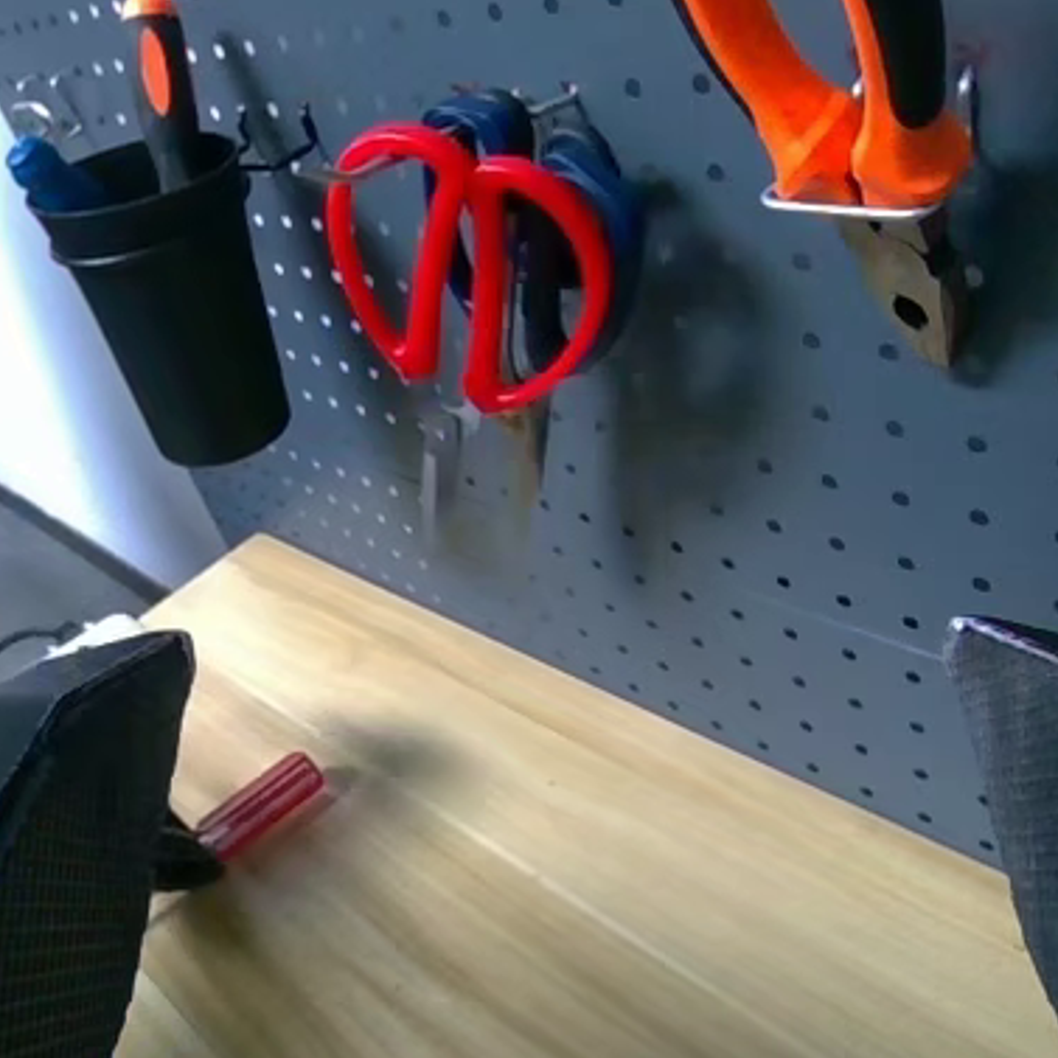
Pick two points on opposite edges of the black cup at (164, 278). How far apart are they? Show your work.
Actual size ≈ 13.1 cm
Opposite edges: (125, 148), (220, 465)
Apparent size = √((220 - 125)² + (465 - 148)²) = 331 px
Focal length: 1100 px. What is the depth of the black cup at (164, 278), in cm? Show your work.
Distance from the camera = focal length · actual size / apparent size = 1100 · 13.1 / 331 = 43.5 cm
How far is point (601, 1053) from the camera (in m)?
0.404
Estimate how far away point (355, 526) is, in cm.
66.3
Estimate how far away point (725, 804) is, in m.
0.471
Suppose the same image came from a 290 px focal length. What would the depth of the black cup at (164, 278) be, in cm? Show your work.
Distance from the camera = focal length · actual size / apparent size = 290 · 13.1 / 331 = 11.5 cm
